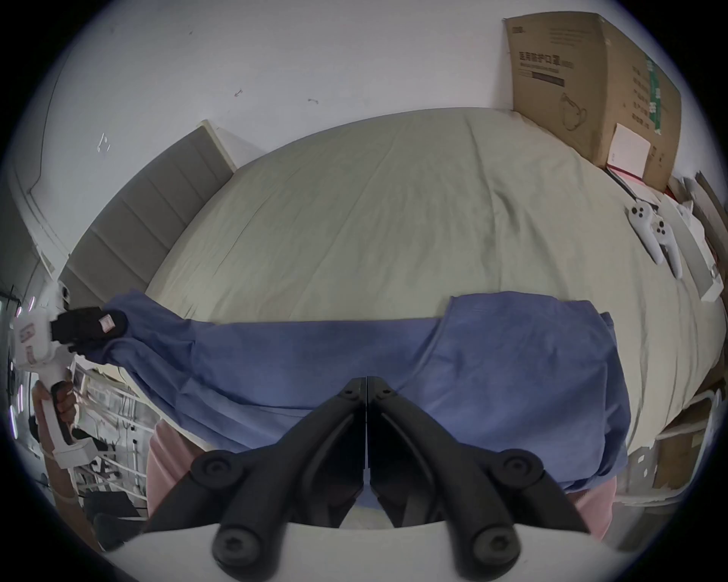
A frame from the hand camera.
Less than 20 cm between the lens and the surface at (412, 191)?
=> no
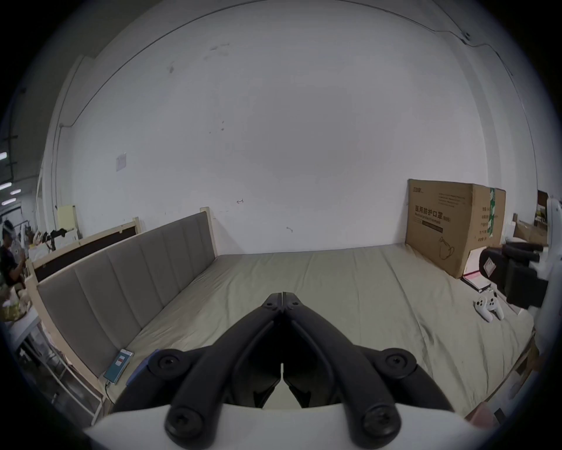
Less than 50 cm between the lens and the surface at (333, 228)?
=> no
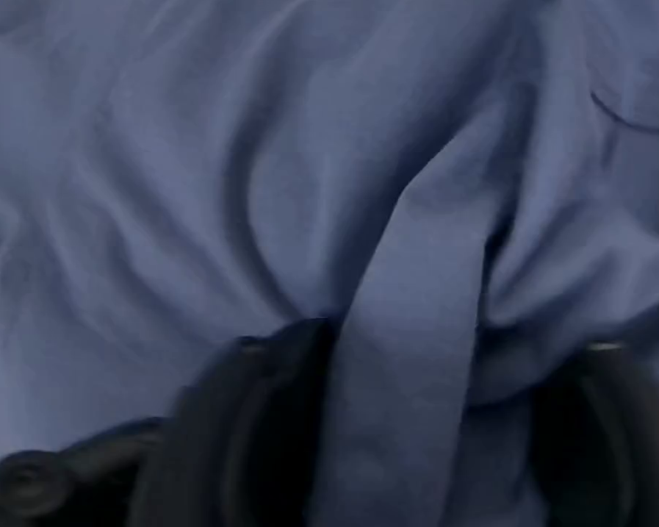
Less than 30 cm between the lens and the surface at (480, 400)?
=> yes
